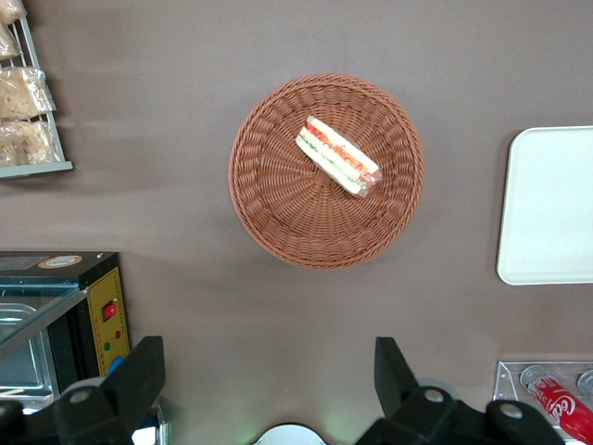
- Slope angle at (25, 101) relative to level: 11°
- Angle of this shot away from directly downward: 14°
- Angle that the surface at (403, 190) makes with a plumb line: 34°
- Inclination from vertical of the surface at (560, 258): 90°
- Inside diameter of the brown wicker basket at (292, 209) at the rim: 27.4 centimetres
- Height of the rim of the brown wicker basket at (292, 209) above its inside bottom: 4.5 centimetres
